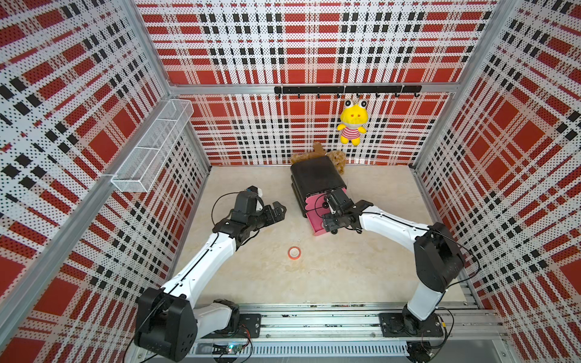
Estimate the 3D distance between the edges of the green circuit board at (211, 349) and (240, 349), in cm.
11.9
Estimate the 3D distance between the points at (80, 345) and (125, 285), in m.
0.17
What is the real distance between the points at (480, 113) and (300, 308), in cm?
99.5
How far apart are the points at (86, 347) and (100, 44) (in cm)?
82.3
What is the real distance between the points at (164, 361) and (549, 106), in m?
1.35
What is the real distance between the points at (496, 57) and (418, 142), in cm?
45.2
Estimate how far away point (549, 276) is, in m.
0.60
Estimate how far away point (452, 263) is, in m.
0.49
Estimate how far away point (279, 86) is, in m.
0.89
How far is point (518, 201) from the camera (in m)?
0.69
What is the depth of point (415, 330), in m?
0.66
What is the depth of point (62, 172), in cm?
52.4
